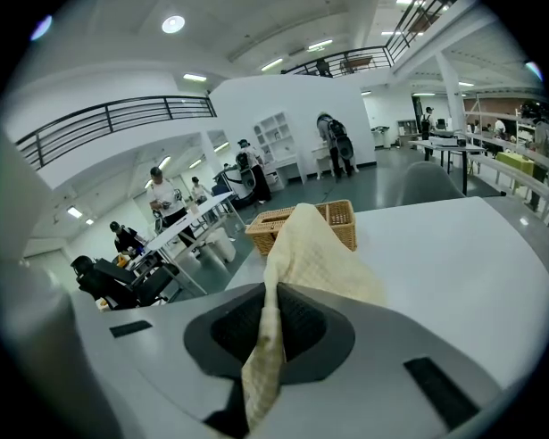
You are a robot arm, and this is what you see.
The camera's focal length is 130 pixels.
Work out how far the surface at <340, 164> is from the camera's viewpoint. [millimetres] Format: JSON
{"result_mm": 2908}
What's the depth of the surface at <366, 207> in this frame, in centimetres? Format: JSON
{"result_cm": 165.3}
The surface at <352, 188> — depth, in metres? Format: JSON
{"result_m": 2.225}
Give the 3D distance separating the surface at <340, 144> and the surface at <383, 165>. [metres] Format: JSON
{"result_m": 1.442}
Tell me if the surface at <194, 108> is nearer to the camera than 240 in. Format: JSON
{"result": true}
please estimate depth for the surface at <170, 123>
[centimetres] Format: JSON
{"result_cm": 226.2}
